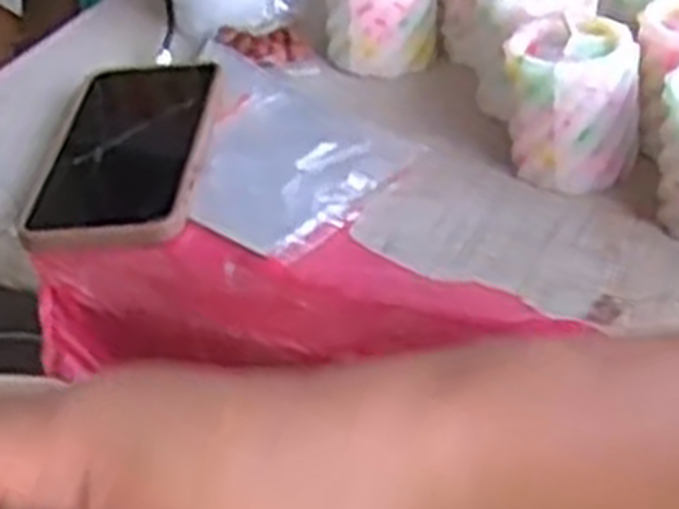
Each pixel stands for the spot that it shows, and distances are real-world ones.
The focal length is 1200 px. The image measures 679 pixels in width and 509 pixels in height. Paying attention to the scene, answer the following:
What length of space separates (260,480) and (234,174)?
399 mm

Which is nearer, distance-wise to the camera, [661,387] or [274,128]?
[661,387]

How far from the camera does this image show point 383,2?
27.98 inches

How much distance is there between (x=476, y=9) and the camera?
70.2 centimetres

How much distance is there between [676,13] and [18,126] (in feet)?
1.251

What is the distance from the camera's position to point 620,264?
554mm

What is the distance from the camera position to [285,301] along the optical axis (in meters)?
0.587

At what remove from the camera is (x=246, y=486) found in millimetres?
255

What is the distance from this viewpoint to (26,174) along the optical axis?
67.8cm

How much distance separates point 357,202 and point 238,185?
0.213 ft

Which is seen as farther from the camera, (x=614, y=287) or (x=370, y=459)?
(x=614, y=287)

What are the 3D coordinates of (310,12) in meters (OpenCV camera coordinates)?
(-0.019, -0.161, 0.799)

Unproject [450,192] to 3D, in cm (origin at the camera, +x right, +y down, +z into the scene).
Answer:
(5.7, -3.2, 61.6)

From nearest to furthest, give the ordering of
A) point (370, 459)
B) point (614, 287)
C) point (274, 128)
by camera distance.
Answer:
1. point (370, 459)
2. point (614, 287)
3. point (274, 128)

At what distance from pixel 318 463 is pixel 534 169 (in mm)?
389

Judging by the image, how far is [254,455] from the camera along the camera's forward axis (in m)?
0.258

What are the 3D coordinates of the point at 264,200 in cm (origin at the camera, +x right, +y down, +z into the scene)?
(-3.7, -2.8, 62.2)

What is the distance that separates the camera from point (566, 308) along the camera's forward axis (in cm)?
54.2

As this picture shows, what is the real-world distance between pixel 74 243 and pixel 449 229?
18.5cm

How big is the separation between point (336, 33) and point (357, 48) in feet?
0.051

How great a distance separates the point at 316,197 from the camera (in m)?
0.613

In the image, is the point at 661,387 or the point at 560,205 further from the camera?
the point at 560,205

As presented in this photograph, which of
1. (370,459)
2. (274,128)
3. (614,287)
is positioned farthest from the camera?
(274,128)
